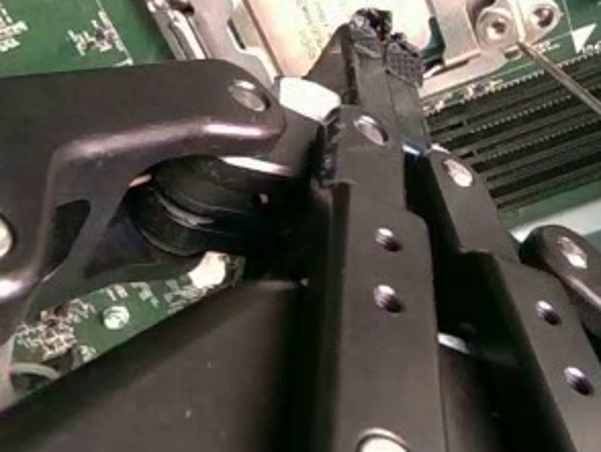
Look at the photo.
The estimated depth of the spot at pixel <187, 17> from the camera is 18.9 cm.
The range from the camera to the spot at pixel <221, 84> is 11.2 cm.
Of the spot at pixel <311, 215> and the spot at pixel <283, 377>, the lower depth value goes to the spot at pixel <283, 377>.
From the viewpoint of this photo, the spot at pixel <178, 103> is 10.4 cm away.
The picture puts the spot at pixel <238, 301> at a depth of 8.8 cm.
From the spot at pixel <178, 103> to the spot at pixel <238, 301> it is 3.1 cm.
By my estimate, the spot at pixel <319, 256> is 9.4 cm from the camera.
The real-world distance between the spot at pixel <187, 17> and the spot at pixel <319, 256> is approximately 11.3 cm.
